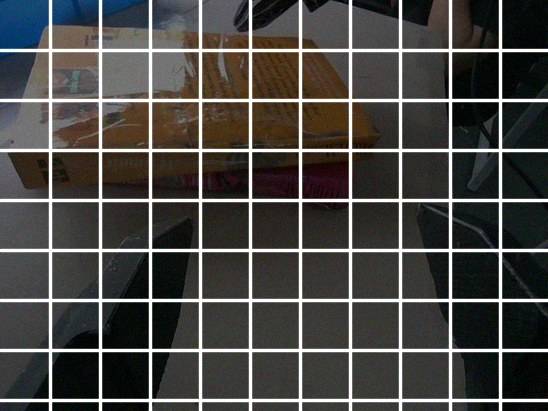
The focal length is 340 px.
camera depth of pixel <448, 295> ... 0.08 m.
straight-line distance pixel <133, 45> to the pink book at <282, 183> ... 0.17 m.
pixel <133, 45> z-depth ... 0.26 m.
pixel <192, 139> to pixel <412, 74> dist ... 0.35 m.
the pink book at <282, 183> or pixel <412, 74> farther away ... Pixel <412, 74>.
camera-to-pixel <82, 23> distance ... 0.39 m.
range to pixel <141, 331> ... 0.07 m.
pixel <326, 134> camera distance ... 0.22 m.
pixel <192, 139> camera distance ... 0.20 m.
